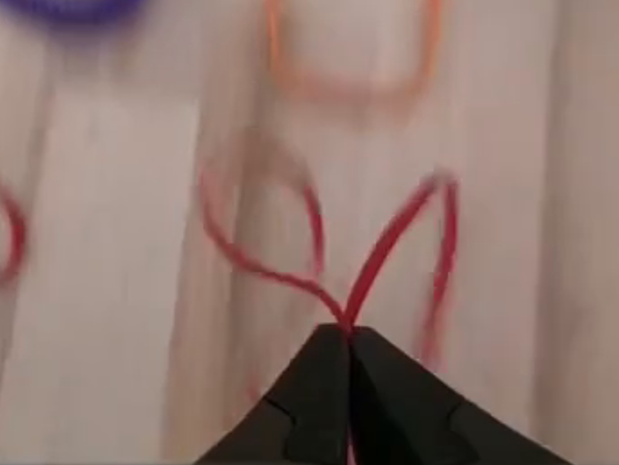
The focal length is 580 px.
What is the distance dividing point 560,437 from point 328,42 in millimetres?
120

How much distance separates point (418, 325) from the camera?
15.0 cm

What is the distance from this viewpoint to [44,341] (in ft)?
0.497

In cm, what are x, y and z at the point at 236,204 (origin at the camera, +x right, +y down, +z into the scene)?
(-2.0, -0.7, 15.7)

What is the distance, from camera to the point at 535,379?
0.483 ft

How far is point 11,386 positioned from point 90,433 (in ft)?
0.082

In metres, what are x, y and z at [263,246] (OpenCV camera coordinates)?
(-0.012, 0.004, 0.155)

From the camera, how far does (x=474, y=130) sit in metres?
0.159

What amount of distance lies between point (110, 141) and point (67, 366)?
62 millimetres

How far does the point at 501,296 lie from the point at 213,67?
0.099 meters

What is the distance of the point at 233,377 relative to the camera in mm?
149

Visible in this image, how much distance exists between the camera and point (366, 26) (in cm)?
16.4

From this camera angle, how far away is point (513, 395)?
5.77 inches

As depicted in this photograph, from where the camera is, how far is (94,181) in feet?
0.521

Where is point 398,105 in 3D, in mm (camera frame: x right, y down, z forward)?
(24, -34, 160)

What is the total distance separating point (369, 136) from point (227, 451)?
11.2 centimetres

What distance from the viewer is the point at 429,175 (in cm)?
15.7

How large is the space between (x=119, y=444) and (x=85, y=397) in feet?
0.050
